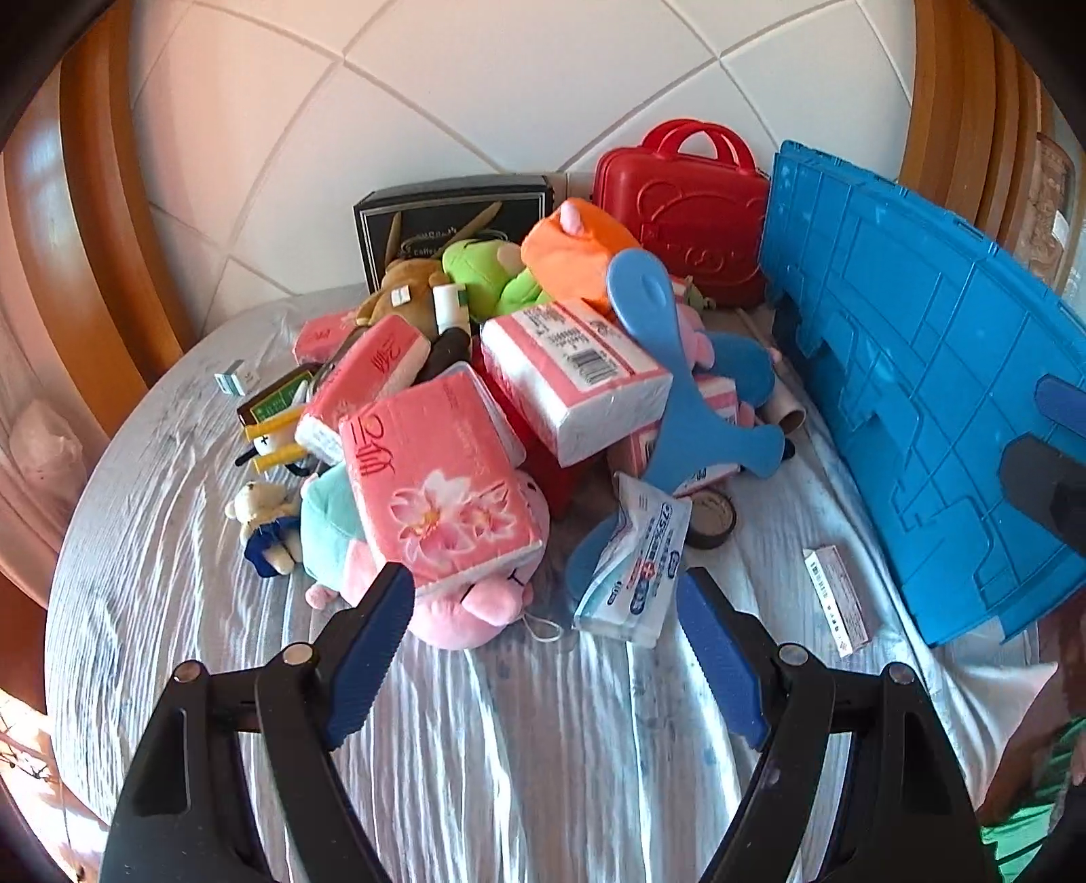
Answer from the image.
What's the distance to the pink tissue pack at (440, 500) from the camera position?
0.207 m
Do you know how wide the white-and-pink tissue pack at (577, 377) is?
0.090 m
What's the length of the vector from the pink tissue pack at (440, 500) to the white-and-pink tissue pack at (577, 377)?
0.107 m
